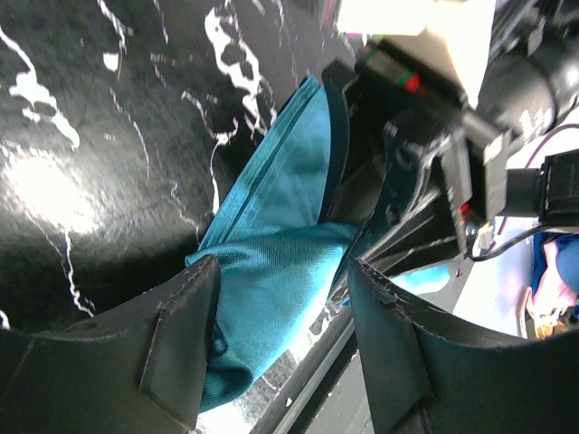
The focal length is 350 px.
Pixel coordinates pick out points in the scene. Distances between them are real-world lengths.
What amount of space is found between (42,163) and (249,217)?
0.306ft

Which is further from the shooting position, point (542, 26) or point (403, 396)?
point (542, 26)

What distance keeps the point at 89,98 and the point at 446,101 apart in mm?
132

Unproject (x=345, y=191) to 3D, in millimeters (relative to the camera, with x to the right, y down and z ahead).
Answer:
(29, -16, 189)

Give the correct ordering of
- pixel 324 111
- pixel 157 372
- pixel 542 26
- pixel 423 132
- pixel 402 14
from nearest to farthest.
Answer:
pixel 157 372
pixel 402 14
pixel 423 132
pixel 542 26
pixel 324 111

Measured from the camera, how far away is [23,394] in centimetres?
4.2

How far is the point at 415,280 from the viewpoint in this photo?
0.731 ft

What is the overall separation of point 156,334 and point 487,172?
0.13 m

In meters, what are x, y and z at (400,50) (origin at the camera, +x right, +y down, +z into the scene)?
(0.042, -0.065, 0.134)

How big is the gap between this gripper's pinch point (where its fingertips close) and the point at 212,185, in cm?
5.7

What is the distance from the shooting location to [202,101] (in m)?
0.17

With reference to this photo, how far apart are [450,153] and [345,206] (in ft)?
0.26

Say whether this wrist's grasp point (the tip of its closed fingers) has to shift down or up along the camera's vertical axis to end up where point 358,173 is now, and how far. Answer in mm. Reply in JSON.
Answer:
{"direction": "up", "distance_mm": 44}

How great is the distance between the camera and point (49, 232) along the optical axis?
4.92 inches

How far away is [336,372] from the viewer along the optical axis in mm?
262

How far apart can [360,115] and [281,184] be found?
0.202 ft

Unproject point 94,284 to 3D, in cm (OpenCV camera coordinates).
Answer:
(-7.7, 2.5, 13.7)

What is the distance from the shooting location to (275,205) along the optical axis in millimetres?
198

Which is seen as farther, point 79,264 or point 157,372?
point 79,264

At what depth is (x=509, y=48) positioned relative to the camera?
14.5 centimetres

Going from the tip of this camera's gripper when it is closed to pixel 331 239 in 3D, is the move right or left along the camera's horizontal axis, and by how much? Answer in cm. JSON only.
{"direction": "right", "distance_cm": 2.2}

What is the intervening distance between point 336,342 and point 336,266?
11.2 cm

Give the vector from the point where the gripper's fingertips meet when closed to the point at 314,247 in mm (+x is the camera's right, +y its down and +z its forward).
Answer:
(13, -6, 22)

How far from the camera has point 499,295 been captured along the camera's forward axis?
0.58m

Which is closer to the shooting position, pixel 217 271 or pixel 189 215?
pixel 217 271

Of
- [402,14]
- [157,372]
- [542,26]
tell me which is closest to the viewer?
[157,372]

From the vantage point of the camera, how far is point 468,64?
0.12 m
